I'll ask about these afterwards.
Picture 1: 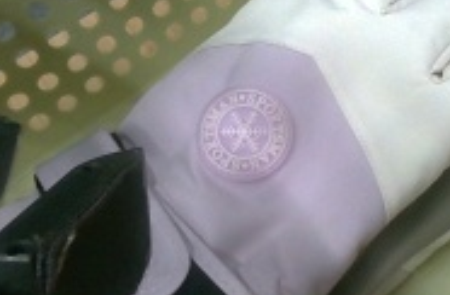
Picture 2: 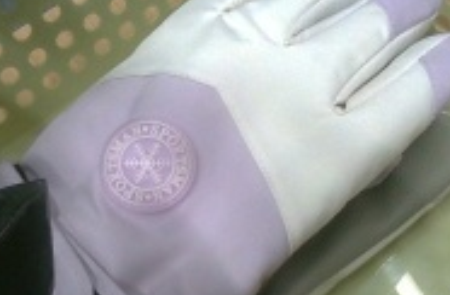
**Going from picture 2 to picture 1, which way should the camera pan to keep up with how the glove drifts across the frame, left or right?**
Right

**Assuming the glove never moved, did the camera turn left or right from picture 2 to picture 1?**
Left

